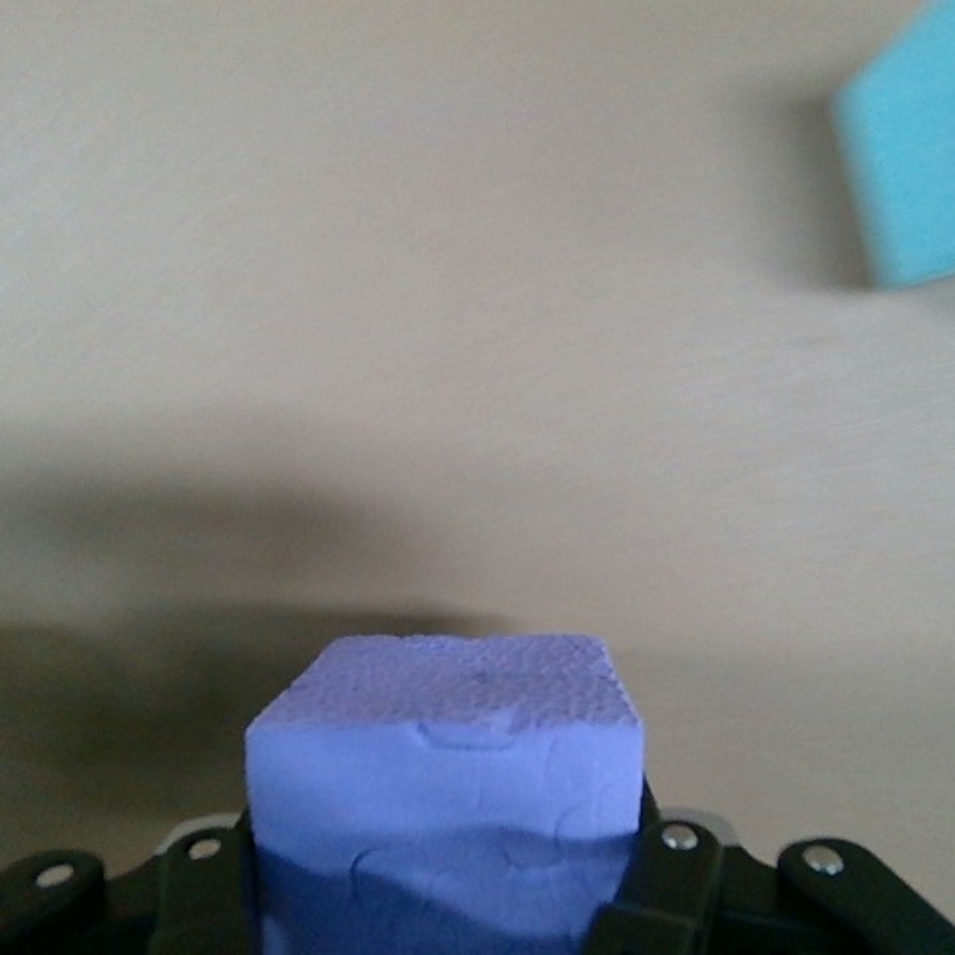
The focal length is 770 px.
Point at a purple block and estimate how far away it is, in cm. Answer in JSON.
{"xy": [444, 784], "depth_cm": 10.7}
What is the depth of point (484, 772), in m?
0.106
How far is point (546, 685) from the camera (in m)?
0.124
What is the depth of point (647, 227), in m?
0.220
